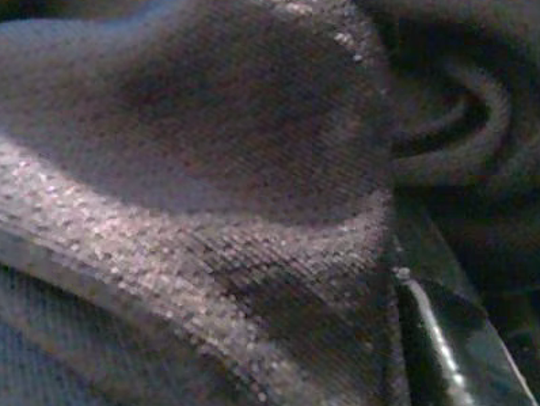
From the camera's viewpoint, the closer of the spot at (506, 268) and the spot at (160, 351) is the spot at (160, 351).
The estimated distance from the spot at (381, 231) to the spot at (506, 268) is 1 inch.
In this image, the depth of the spot at (461, 151) is roughly 3 inches.
Judging by eye, the spot at (71, 109) is 2 inches from the camera.
Seen from the camera, the spot at (381, 231) lies at a depth of 2 inches.
